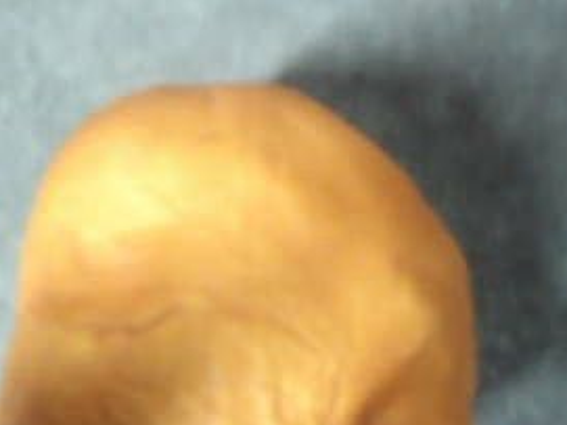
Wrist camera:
Input: Depth reading at the spot at pixel (x=425, y=369)?
Output: about 9.1 centimeters
Input: Does the spot at pixel (x=478, y=162) or the spot at pixel (x=201, y=86) sit farther from the camera?
Output: the spot at pixel (x=478, y=162)
Input: How much distance separates the camera from the spot at pixel (x=273, y=392)?
Output: about 8.5 centimeters
